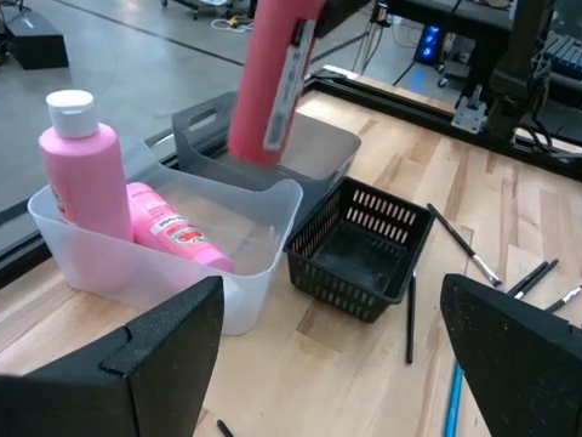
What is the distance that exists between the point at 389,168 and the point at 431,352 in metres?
0.33

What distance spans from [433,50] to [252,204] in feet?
14.59

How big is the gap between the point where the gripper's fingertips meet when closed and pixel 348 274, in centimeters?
30.5

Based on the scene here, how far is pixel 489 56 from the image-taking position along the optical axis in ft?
3.40

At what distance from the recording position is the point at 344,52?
163.45 inches

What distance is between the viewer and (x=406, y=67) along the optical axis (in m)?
3.85

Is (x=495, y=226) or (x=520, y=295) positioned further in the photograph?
(x=495, y=226)

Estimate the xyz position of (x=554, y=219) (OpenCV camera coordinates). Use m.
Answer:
(0.385, 0.001, 0.561)

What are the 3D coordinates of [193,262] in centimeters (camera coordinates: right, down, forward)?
(-7.1, 3.2, 28.7)

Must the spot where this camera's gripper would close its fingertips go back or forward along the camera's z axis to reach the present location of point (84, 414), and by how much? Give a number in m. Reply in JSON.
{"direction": "back", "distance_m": 0.060}

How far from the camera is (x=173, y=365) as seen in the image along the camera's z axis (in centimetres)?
7.4

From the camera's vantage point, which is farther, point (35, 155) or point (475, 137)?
point (35, 155)

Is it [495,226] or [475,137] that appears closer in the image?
[495,226]

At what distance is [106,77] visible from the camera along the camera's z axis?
2.83m

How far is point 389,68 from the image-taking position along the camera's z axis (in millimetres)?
3749

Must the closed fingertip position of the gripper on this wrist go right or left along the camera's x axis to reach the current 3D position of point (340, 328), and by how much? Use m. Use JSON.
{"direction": "right", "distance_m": 0.032}

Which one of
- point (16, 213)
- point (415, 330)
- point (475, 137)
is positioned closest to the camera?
point (415, 330)

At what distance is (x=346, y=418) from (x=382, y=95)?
2.207 feet

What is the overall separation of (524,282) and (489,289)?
40.8 centimetres

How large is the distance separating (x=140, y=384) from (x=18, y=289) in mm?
341

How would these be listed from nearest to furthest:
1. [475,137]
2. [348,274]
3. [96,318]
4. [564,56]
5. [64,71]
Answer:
[96,318] → [348,274] → [475,137] → [564,56] → [64,71]

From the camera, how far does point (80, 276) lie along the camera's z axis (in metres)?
0.32

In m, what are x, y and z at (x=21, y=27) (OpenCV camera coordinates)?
(-1.889, -1.338, 2.769)

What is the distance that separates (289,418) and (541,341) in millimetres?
250

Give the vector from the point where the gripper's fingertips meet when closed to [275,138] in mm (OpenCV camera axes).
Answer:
(-24, -82, 198)

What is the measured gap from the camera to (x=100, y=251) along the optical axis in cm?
29.9

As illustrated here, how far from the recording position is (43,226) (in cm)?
29.0
